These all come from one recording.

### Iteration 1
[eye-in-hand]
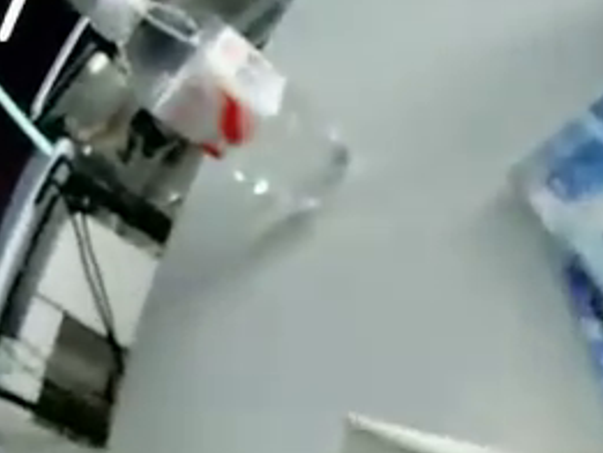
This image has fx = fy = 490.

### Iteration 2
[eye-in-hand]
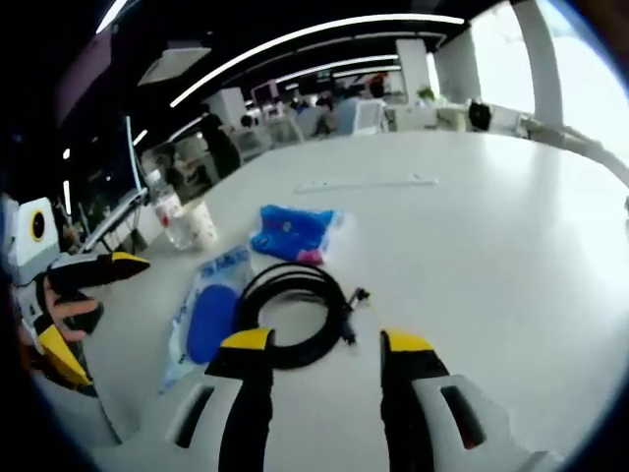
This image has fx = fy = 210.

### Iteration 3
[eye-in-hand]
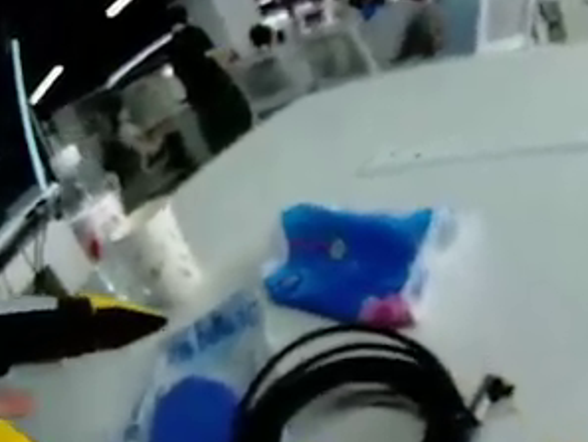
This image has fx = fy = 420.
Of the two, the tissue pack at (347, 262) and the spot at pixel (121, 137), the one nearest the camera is the tissue pack at (347, 262).
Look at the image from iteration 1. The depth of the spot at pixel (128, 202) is 24.7 inches.
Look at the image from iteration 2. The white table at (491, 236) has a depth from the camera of 8.3 inches.
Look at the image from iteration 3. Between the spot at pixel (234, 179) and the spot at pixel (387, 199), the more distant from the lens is the spot at pixel (234, 179).
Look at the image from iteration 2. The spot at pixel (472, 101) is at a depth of 56.2 inches.
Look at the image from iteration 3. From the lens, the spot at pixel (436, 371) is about 6.6 inches away.
